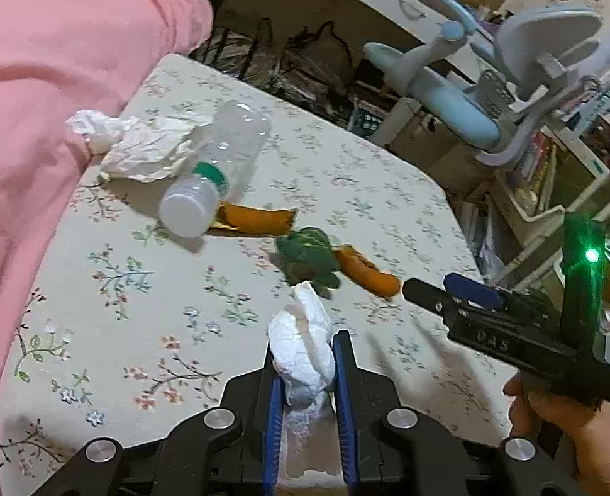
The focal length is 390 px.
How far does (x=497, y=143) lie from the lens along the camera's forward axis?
0.85 meters

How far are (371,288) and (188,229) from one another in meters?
0.18

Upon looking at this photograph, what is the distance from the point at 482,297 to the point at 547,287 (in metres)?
0.73

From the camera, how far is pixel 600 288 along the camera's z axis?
18.0cm

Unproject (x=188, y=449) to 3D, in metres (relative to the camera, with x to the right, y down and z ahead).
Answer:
(-0.022, 0.038, 0.064)

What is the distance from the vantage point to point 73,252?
0.22 m

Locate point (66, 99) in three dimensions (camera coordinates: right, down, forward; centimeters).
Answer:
(-19.9, -12.3, 26.2)

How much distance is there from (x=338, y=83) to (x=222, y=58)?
53.1cm

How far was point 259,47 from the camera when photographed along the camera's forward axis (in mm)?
1425

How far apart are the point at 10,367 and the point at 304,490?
18.2 centimetres

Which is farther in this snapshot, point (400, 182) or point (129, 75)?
point (400, 182)

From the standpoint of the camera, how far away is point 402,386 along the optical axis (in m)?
0.30

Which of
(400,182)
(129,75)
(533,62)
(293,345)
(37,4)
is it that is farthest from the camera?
(533,62)

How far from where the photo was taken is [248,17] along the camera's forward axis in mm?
1517

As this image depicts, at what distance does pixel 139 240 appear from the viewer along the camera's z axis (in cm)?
25.5

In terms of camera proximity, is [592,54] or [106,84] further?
[592,54]

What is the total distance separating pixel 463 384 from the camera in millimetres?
340

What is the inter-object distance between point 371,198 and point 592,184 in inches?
29.19

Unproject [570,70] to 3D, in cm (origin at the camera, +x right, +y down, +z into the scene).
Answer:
(63.8, -42.4, 69.7)

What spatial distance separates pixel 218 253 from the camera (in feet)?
0.95

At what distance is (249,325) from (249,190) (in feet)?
0.49

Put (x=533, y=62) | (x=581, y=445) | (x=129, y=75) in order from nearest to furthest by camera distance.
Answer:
(x=581, y=445)
(x=129, y=75)
(x=533, y=62)

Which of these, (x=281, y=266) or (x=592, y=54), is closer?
(x=281, y=266)
